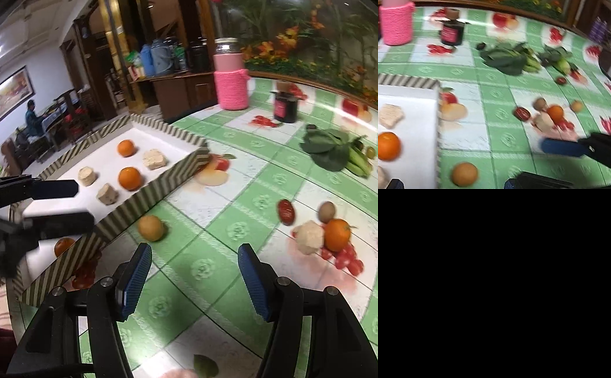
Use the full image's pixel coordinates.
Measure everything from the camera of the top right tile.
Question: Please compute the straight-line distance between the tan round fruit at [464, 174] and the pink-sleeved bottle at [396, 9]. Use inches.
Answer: 14.3

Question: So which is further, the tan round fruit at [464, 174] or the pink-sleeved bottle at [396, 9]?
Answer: pink-sleeved bottle

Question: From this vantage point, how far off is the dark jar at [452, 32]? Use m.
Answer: 0.413

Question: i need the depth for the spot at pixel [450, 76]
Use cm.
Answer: 32.6

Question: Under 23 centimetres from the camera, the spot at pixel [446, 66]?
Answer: No

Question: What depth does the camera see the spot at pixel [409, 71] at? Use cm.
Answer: 31.1

